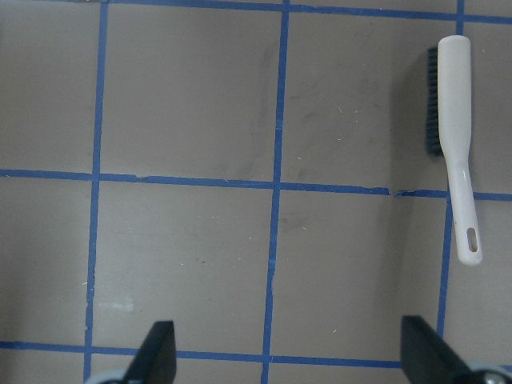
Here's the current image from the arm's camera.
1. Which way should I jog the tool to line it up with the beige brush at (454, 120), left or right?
Right.
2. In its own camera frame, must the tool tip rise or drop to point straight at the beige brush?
Up.
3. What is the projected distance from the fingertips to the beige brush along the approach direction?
303 mm.
